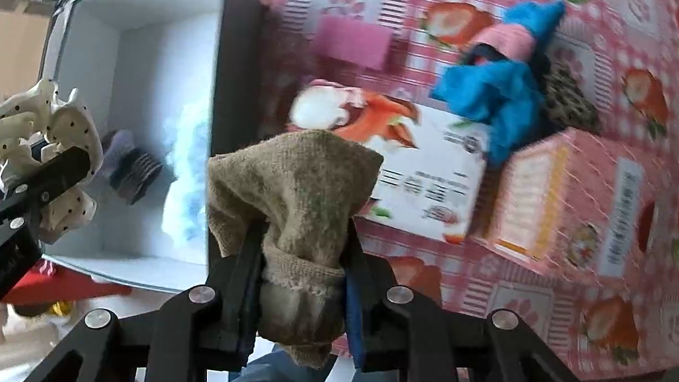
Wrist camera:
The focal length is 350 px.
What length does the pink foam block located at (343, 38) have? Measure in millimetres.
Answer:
69 millimetres
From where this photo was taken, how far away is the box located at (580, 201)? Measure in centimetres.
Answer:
13 centimetres
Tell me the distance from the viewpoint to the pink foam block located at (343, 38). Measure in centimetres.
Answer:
31 centimetres
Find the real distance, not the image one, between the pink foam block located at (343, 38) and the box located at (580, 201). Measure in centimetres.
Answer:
24 centimetres
